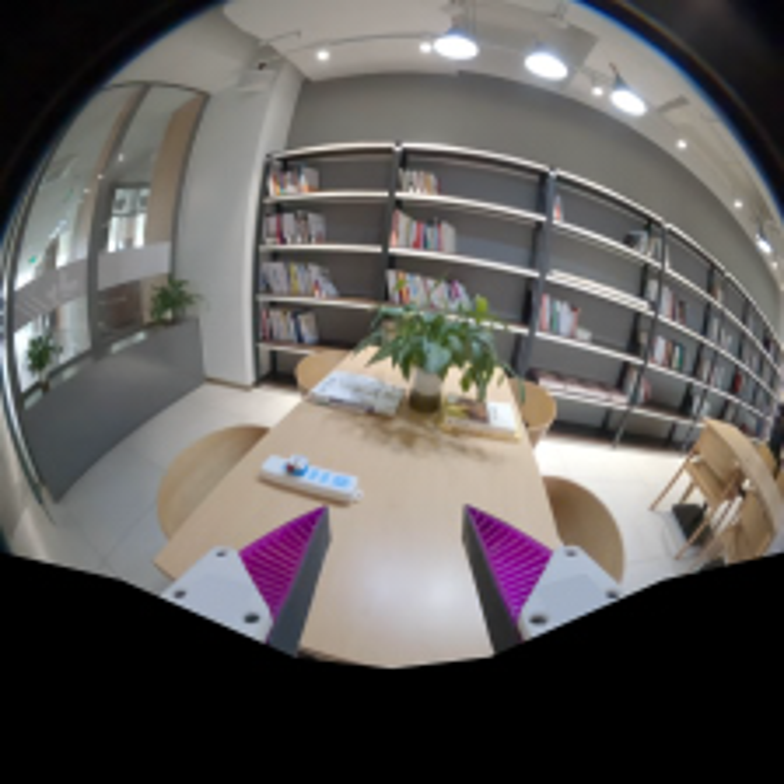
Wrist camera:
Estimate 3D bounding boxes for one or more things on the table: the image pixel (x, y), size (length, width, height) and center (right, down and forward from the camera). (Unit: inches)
- white power strip: [316, 481]; [8.0, 2.0, 1.4]; [-6.1, 6.9, 22.2] in

